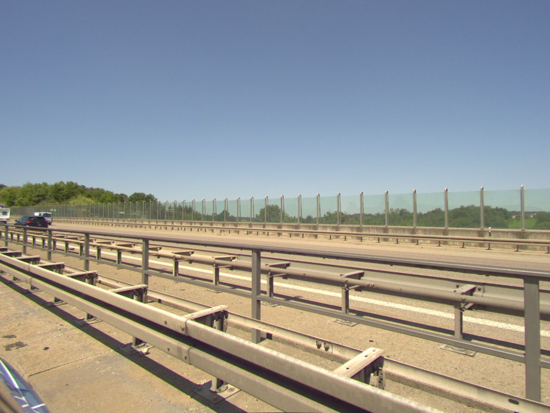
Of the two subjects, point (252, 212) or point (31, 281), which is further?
point (252, 212)

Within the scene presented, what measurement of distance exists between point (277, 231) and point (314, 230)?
326 centimetres

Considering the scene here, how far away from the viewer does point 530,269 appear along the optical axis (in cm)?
1125

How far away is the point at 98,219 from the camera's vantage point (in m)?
59.3

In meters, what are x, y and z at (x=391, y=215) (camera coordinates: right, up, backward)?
(8.23, -0.62, -24.00)

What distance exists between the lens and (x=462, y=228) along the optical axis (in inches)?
826

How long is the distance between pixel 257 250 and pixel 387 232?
10832 millimetres

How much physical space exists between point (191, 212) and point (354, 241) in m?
21.6

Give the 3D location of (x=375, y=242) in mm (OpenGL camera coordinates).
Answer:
(7085, -2481, -24016)

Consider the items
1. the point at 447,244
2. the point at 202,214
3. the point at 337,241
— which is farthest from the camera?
the point at 202,214

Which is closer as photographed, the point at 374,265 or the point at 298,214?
the point at 374,265

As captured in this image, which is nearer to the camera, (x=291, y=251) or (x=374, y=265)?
(x=374, y=265)

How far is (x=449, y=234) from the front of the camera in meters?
21.2

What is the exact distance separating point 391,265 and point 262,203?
21.9 meters

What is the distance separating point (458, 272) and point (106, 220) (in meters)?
57.4

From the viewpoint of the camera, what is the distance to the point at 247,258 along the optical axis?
12995 millimetres

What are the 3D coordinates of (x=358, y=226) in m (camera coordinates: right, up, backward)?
(6.29, -1.45, -25.68)

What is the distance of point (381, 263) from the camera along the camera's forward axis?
488 inches

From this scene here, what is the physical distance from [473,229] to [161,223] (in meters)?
36.3

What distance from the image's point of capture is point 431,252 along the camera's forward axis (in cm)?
1852

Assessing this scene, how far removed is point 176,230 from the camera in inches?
1663

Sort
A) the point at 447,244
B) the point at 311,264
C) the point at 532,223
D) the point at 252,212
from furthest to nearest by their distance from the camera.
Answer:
the point at 252,212
the point at 447,244
the point at 532,223
the point at 311,264

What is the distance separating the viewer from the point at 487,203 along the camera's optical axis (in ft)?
65.7
